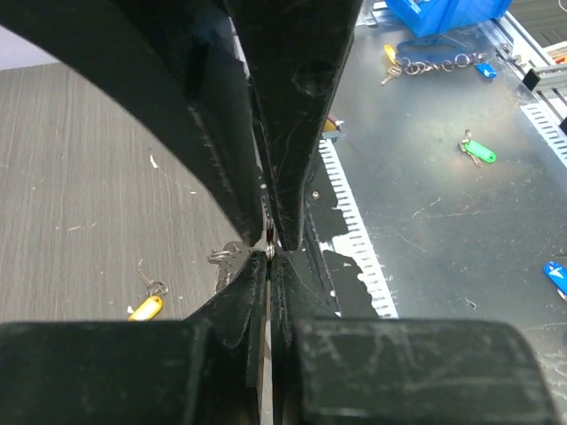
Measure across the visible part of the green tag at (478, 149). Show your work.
Actual size: about 5.0 cm
Opposite edges: (465, 143), (495, 158)
Size in pixels = sqrt((495 - 465)^2 + (158 - 143)^2) = 34 px
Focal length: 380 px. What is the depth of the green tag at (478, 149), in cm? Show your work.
Depth = focal length * actual size / size in pixels = 380 * 5.0 / 34 = 55.9 cm
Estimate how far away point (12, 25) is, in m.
0.058
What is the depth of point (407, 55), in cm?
71.8
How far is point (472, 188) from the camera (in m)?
0.560
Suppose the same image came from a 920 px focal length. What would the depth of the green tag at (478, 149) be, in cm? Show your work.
Depth = focal length * actual size / size in pixels = 920 * 5.0 / 34 = 135.3 cm
